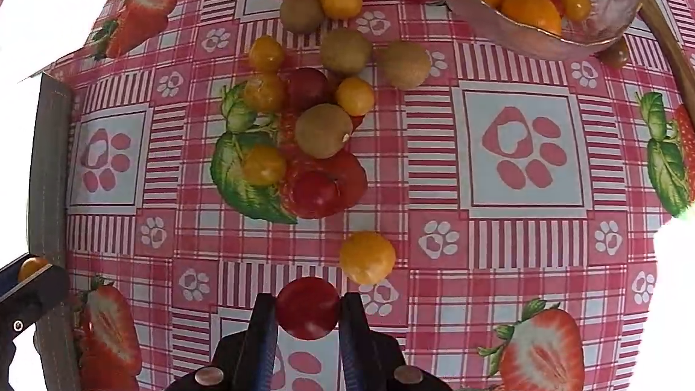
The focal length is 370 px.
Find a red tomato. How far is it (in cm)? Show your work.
Pixel: (306, 305)
Edge pixels: (303, 339), (310, 276)
Apparent size = √((310 − 303)² + (339 − 276)²) = 63 px
Physical size ≈ 2.1 cm
Depth = focal length × physical size ÷ apparent size = 370 × 2.1 ÷ 63 = 12.3 cm
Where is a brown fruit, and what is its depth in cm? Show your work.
Pixel: (323, 128)
Edge pixels: (302, 150), (343, 109)
Apparent size = √((343 − 302)² + (150 − 109)²) = 58 px
Physical size ≈ 2.8 cm
Depth = focal length × physical size ÷ apparent size = 370 × 2.8 ÷ 58 = 17.9 cm
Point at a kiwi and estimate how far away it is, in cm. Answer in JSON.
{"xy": [346, 52], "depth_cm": 17.2}
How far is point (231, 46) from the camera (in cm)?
21.1
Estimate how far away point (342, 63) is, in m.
0.17
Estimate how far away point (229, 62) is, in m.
0.21
